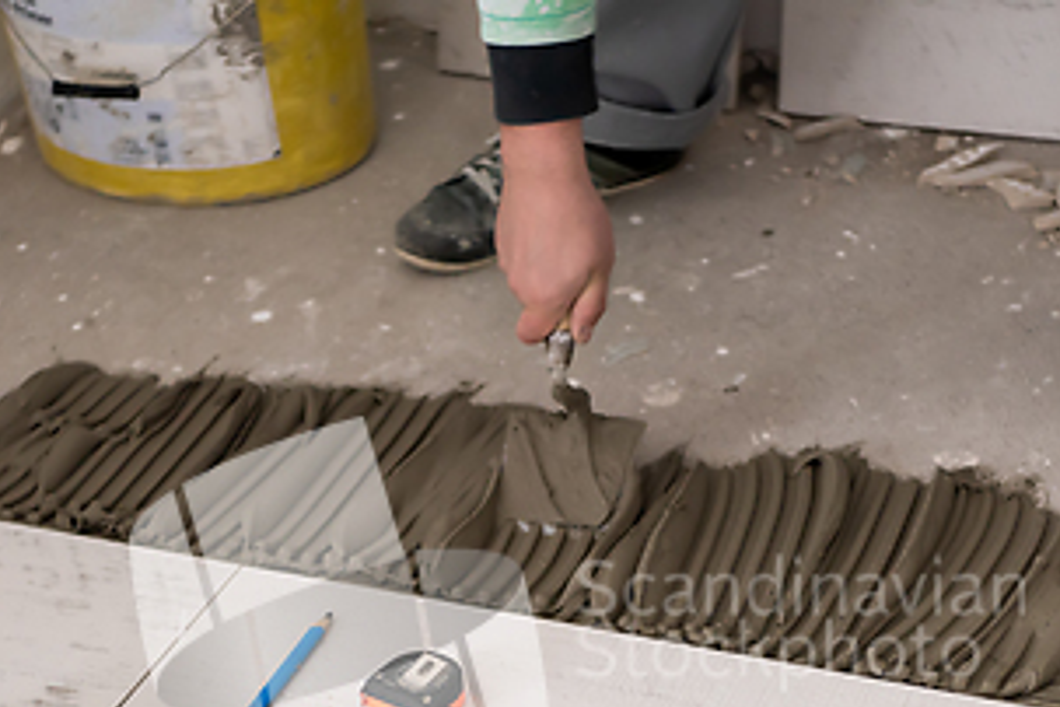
I'd like to know the width of the black sneaker located at [477, 197]. Round it. roughly 0.1 meters
How far away from the viewer does the black sneaker located at [477, 197] sit? Round it. roughly 2.2 meters
